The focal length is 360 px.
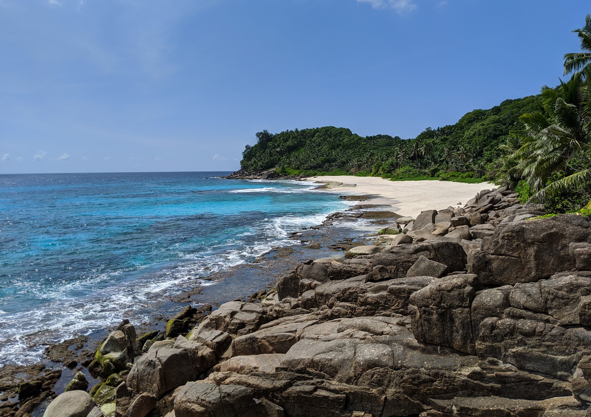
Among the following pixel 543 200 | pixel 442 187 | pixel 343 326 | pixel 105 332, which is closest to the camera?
pixel 343 326

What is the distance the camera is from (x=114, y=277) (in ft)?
82.7

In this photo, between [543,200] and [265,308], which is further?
[543,200]

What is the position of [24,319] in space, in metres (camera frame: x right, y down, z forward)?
(-14.11, 5.79, 18.75)

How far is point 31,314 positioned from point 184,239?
18352mm

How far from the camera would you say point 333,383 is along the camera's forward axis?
895 centimetres

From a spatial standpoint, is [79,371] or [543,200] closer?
[79,371]

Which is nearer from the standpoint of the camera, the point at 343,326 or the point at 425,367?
the point at 425,367

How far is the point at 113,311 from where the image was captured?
63.6 ft

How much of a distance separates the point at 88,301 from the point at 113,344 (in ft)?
26.4

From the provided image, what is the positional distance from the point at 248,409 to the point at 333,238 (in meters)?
25.4

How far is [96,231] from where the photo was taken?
44188mm

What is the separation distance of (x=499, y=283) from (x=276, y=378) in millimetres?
6495

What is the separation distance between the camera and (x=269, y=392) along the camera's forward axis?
9.36 meters

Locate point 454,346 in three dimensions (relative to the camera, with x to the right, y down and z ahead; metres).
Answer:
(3.87, 3.35, 8.73)

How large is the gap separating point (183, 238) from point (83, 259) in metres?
9.88

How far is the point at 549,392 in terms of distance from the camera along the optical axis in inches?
302

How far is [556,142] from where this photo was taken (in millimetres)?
23109

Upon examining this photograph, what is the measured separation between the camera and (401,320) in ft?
33.4

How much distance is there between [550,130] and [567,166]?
269cm

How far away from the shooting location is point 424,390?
8.35 meters

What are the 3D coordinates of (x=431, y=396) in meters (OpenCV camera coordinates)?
(3.15, 4.35, 8.34)

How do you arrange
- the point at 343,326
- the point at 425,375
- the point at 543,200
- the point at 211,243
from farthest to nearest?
the point at 211,243 → the point at 543,200 → the point at 343,326 → the point at 425,375
